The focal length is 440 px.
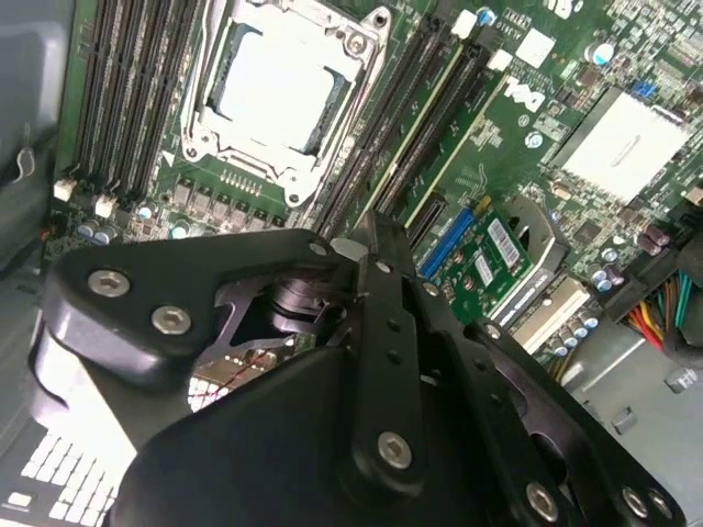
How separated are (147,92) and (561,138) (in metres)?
0.201

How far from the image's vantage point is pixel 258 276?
3.90 inches

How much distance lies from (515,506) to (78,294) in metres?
0.074

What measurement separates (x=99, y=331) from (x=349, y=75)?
0.532 feet

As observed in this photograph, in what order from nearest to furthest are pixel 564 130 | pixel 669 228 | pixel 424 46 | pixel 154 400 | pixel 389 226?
pixel 154 400
pixel 389 226
pixel 424 46
pixel 564 130
pixel 669 228

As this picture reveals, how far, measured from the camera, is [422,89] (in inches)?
7.83

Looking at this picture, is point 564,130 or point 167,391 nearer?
point 167,391

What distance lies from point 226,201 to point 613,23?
7.78 inches

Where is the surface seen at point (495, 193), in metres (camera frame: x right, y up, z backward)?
(0.077, 0.035, -0.230)

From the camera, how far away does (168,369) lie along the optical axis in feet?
0.227

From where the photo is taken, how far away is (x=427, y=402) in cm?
9.0

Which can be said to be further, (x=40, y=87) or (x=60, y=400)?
(x=40, y=87)

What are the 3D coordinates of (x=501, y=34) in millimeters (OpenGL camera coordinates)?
(66, 99, -189)

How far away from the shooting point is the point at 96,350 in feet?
0.225

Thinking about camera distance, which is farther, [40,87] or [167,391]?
[40,87]

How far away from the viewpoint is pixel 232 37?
0.607 feet

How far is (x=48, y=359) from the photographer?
73 millimetres

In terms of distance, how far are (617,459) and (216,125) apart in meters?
0.196

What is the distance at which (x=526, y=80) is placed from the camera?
7.83 inches

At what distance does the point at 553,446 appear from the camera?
0.100m

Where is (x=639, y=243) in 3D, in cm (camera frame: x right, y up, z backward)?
(16.3, 1.0, -24.2)

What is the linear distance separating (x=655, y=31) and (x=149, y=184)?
249 millimetres

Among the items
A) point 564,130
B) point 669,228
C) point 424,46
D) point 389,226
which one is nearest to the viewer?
point 389,226
